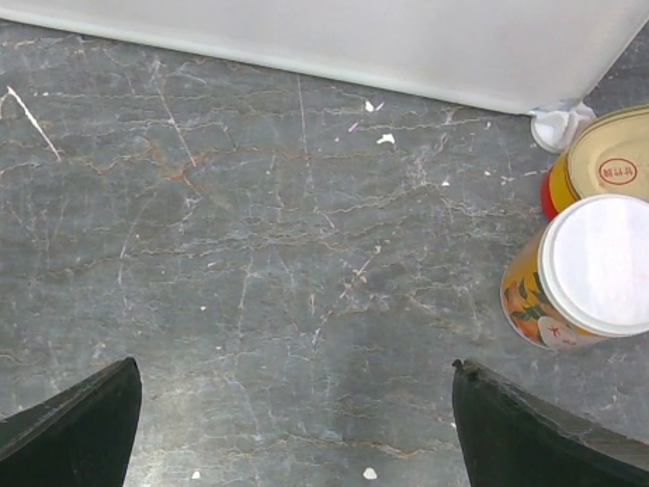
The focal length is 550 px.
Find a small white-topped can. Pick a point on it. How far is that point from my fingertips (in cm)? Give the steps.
Where the fingertips would meet: at (293, 379), depth ≈ 14.9 cm
Small white-topped can: at (604, 274), depth ≈ 24.5 cm
Ahead = object depth - fingertip depth = 24.5 - 14.9 = 9.6 cm
Right of the fingertips ≈ 13.9 cm
Down from the fingertips ≈ -3.6 cm
Distance = √(ahead² + right² + down²) = √(9.6² + 13.9² + (-3.6)²) = 17.3 cm
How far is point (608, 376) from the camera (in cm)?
30.8
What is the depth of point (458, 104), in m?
0.342
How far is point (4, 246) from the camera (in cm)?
34.4
